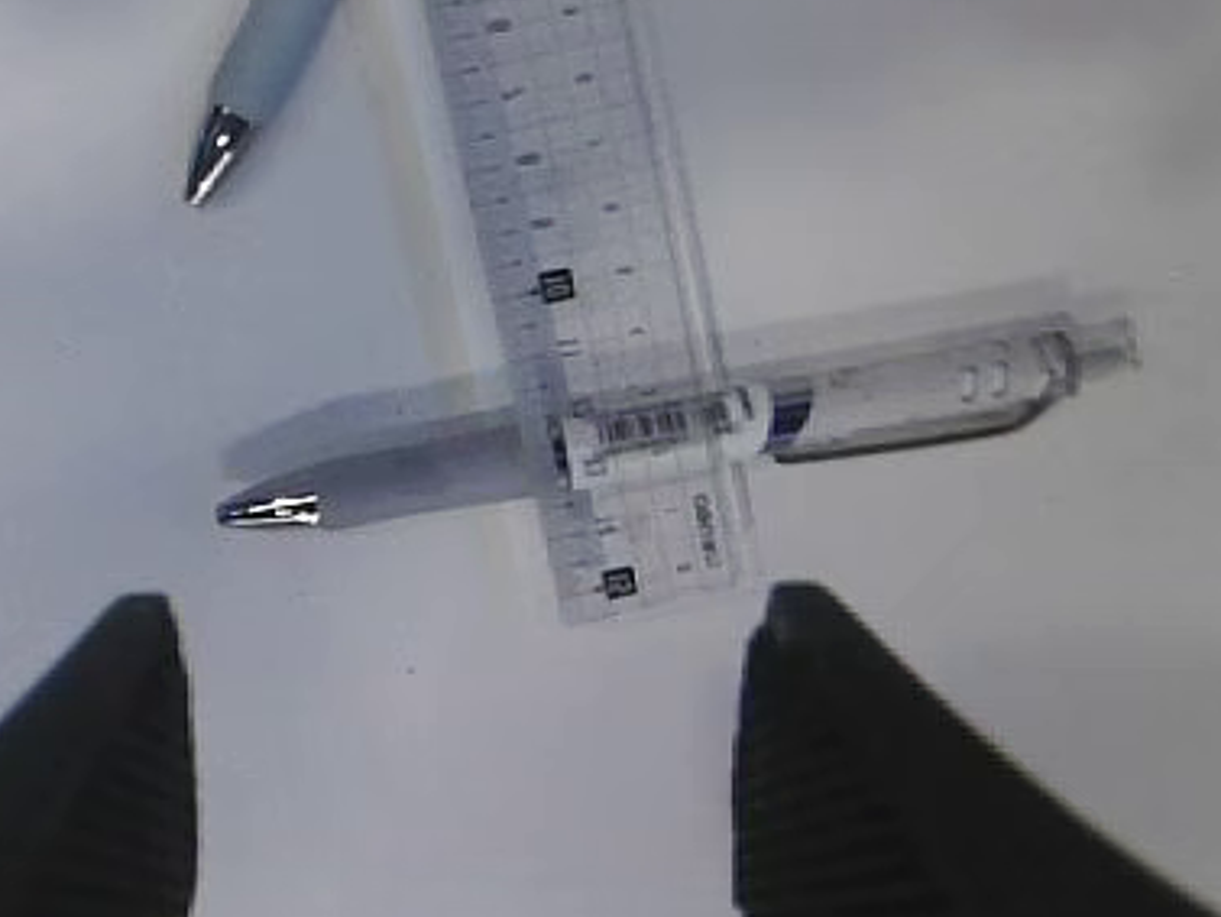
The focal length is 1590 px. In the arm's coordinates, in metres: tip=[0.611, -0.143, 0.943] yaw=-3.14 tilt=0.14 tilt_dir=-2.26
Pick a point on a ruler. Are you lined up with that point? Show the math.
Ruler: pixel (552, 137)
Where the gripper would land: (367, 194)
Gap right in the image ~ 0.027 m
Gap up in the image ~ 0.011 m
Image right, in the arm's axes = (cos(yaw), sin(yaw)) = (cos(-3.14), sin(-3.14)) = (-1.000, -0.002)
Image up, in the arm's axes = (-sin(yaw), cos(yaw)) = (0.002, -1.000)
Move = gap right * image right + gap up * image up = 0.027 * (-1.000, -0.002) + 0.011 * (0.002, -1.000) = (-0.027, -0.011) m
Target = tip + move = (0.611, -0.143) + (-0.027, -0.011) = (0.584, -0.154) m
Length of the move = sqrt((-0.027)**2 + (-0.011)**2) = 0.029 m
Lined up (within 0.02 m)? 0.029 >= 0.02, so no
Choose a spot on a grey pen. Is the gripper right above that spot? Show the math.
Grey pen: pixel (403, 468)
Where the gripper would land: (367, 194)
Gap right in the image ~ 0.004 m
Gap up in the image ~ -0.041 m
Image right, in the arm's axes = (cos(yaw), sin(yaw)) = (cos(-3.14), sin(-3.14)) = (-1.000, -0.002)
Image up, in the arm's axes = (-sin(yaw), cos(yaw)) = (0.002, -1.000)
Move = gap right * image right + gap up * image up = 0.004 * (-1.000, -0.002) + (-0.041) * (0.002, -1.000) = (-0.004, 0.041) m
Target = tip + move = (0.611, -0.143) + (-0.004, 0.041) = (0.607, -0.102) m
Length of the move = sqrt((-0.004)**2 + 0.041**2) = 0.041 m
Lined up (within 0.02 m)? 0.041 >= 0.02, so no
